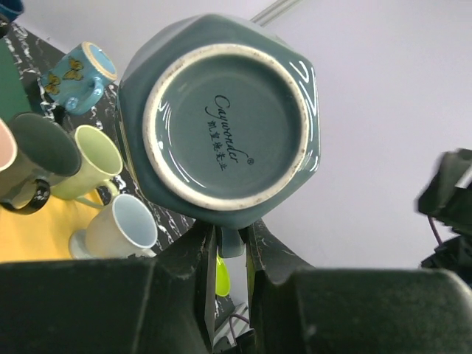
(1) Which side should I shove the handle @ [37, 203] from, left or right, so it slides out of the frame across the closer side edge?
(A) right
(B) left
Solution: (A)
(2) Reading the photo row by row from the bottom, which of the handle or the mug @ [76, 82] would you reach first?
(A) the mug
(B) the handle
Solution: (B)
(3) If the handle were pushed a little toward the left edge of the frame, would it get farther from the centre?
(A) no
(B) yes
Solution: (B)
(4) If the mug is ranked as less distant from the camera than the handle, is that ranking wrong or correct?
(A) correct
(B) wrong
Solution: (B)
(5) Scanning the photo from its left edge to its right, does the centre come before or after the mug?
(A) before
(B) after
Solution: (B)
